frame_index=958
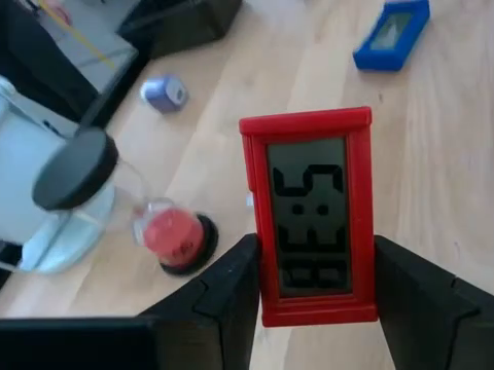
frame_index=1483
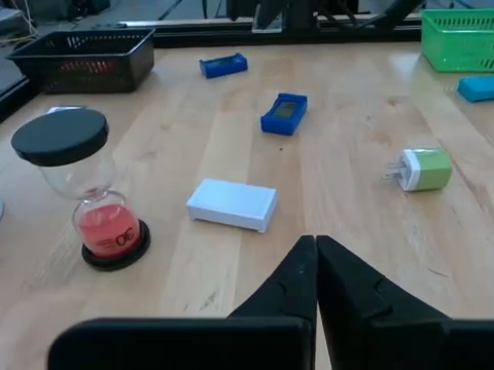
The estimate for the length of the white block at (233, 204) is 0.063 m.
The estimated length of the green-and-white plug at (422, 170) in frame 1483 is 0.051 m.
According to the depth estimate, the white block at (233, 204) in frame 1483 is 0.247 m from the camera.
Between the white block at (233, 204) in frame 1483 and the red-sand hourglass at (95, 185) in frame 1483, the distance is 0.091 m.
